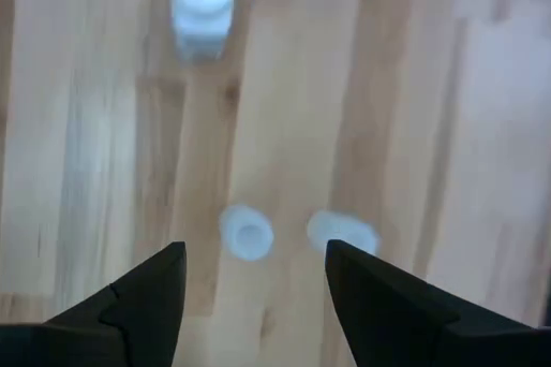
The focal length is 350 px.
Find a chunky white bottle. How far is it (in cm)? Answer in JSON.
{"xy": [195, 32], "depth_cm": 21.5}
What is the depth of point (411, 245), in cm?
30.5
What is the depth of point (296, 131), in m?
0.28
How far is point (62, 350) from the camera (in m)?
0.04
